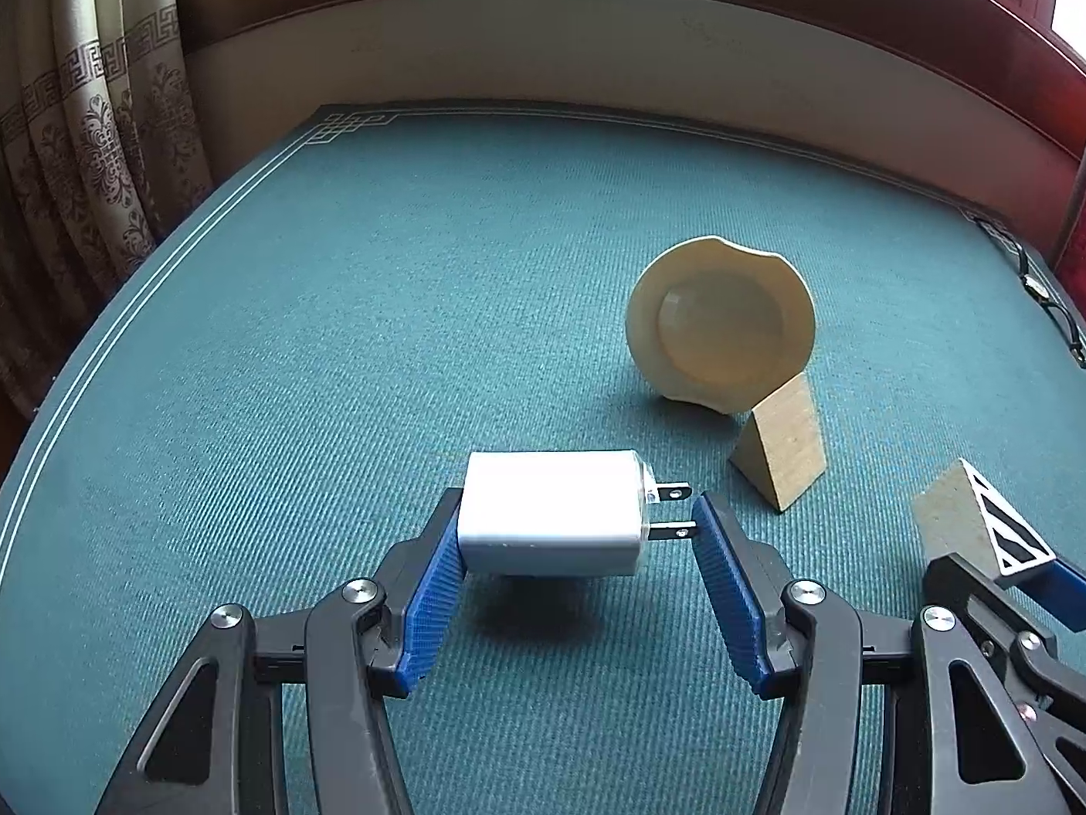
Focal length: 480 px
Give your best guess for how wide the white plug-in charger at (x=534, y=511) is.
3.0 centimetres
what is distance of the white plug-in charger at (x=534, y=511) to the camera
10.5 centimetres
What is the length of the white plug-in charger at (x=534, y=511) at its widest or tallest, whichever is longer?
4.3 centimetres
